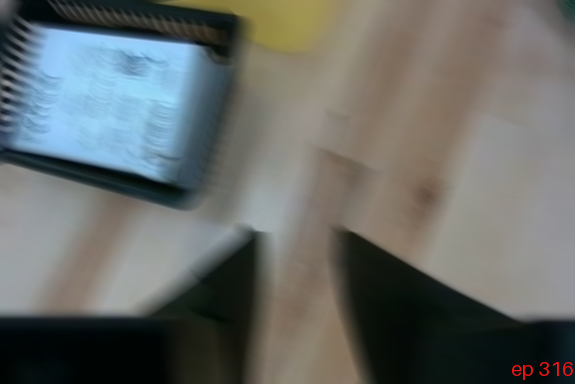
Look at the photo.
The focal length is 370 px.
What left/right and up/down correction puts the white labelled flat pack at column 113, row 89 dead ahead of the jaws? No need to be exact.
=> 106 mm left and 33 mm up
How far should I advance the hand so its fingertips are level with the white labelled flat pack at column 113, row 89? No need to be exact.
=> 134 mm
